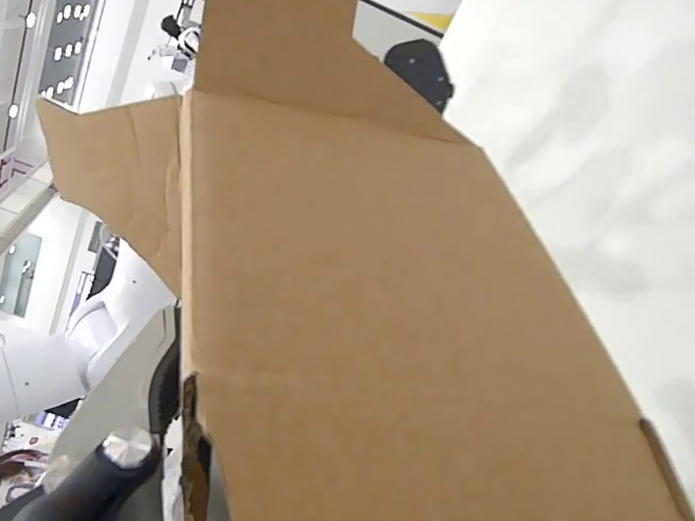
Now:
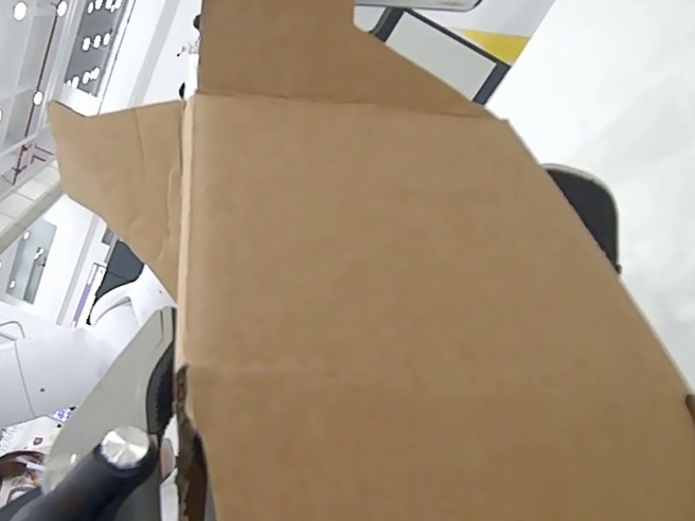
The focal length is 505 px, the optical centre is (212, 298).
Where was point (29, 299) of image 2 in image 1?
[19, 312]
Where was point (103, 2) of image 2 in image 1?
[71, 11]
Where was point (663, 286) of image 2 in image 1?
[567, 227]
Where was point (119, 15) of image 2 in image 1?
[88, 23]
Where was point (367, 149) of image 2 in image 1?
moved
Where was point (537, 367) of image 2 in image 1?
moved
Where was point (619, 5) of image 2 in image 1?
out of view
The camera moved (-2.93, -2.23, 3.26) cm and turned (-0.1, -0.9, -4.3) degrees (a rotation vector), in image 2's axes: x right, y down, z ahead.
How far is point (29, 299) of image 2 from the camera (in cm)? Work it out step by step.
Match in image 1: (19, 312)
Lens distortion: small
Without the rotation = (19, 312) rotated by (0.1, 0.9, 4.3) degrees = (28, 297)
Parallax in y = 297 − 299 = -2 px, too small to triangulate
Depth ≈ 622.3 cm
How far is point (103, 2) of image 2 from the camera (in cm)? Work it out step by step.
Match in image 1: (71, 11)
Lens distortion: small
Without the rotation = (71, 11) rotated by (0.1, 0.9, 4.3) degrees = (101, 2)
Parallax in x = 101 − 103 = -2 px, too small to triangulate
Depth ≈ 636.5 cm
